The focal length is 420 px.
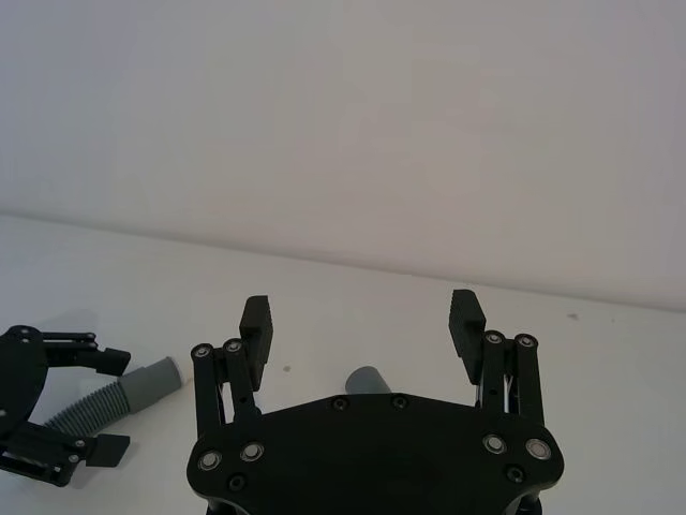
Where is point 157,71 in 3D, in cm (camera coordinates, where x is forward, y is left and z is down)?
(39.6, 17.8, -17.6)

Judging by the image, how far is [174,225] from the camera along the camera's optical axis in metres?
0.501

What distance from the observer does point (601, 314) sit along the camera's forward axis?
0.417m

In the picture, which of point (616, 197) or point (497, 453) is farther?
point (616, 197)

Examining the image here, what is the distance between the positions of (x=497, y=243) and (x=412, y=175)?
0.374 feet

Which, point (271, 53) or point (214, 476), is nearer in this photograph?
point (214, 476)

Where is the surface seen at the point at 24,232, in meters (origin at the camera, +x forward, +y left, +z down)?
(0.501, 0.386, -0.030)

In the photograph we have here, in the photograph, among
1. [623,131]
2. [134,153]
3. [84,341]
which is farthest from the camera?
[134,153]

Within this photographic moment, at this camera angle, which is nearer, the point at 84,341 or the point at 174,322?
the point at 84,341

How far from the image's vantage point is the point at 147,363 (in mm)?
343

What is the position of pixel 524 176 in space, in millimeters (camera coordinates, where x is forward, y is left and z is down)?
(385, -165, -74)

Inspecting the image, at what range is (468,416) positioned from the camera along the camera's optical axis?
110mm

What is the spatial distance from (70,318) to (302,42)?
12.66 inches

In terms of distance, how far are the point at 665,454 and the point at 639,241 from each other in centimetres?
19.6

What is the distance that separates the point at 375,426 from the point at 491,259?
36.8 centimetres

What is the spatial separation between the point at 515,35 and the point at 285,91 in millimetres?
197

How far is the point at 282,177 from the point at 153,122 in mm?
142

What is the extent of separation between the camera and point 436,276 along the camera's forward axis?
18.51 inches

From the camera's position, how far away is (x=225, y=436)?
10.7 centimetres

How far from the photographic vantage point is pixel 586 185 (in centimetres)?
37.7

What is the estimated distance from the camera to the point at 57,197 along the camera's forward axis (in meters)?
0.507

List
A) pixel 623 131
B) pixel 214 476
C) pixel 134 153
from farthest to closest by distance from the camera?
pixel 134 153, pixel 623 131, pixel 214 476

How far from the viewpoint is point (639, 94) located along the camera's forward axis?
32.8cm
